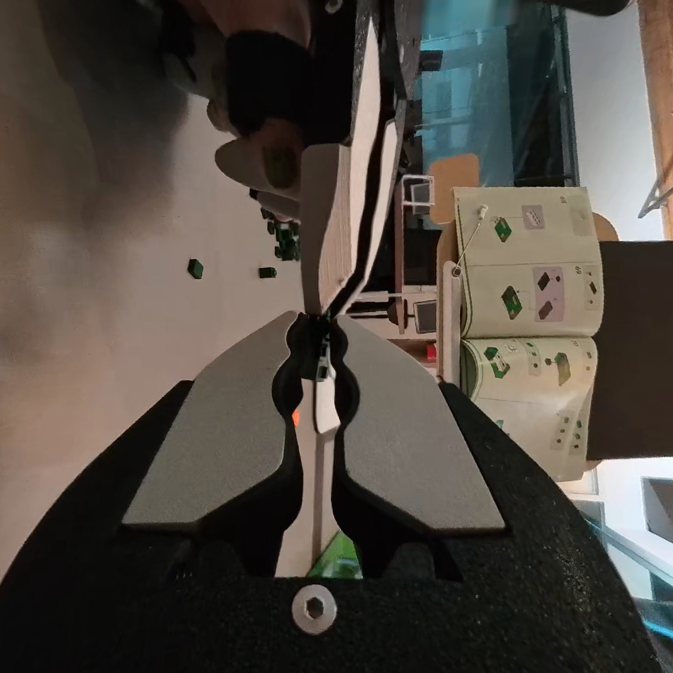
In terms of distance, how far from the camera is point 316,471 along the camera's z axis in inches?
18.23

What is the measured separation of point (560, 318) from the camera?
1.580ft

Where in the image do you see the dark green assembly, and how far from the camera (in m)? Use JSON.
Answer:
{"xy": [318, 357], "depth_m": 0.140}

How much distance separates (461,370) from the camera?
48.1 centimetres

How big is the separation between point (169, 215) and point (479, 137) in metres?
5.08

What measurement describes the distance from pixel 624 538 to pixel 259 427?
409.9 centimetres

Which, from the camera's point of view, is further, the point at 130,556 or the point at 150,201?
the point at 150,201

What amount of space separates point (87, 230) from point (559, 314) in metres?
0.50

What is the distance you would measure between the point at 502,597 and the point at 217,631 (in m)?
0.04

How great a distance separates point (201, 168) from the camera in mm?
209

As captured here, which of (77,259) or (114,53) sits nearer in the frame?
(77,259)

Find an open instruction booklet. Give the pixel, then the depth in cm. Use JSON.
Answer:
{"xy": [527, 286], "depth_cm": 47.6}

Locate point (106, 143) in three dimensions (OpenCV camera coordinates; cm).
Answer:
(-8.8, -7.3, 14.3)

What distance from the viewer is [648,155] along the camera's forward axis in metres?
3.75

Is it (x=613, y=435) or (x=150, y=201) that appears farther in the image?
(x=613, y=435)

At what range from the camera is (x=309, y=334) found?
5.54 inches

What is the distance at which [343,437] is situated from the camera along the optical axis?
0.08 metres

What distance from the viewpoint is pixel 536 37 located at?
4.44m

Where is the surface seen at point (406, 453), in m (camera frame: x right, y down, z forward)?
(0.014, 0.024, 0.076)
